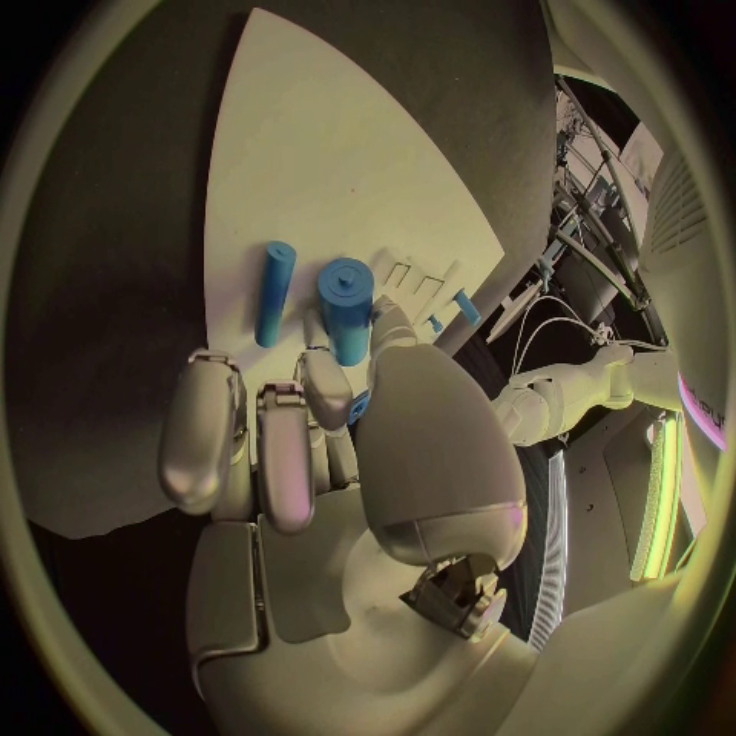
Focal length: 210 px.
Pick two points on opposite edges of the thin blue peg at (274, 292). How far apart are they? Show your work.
True size ≈ 5.0 cm
Edges: (266, 347), (282, 243)
Apparent size = sqrt((282 - 266)^2 + (347 - 243)^2) = 105 px
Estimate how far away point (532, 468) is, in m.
1.714
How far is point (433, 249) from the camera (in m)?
0.166
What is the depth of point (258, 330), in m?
0.106
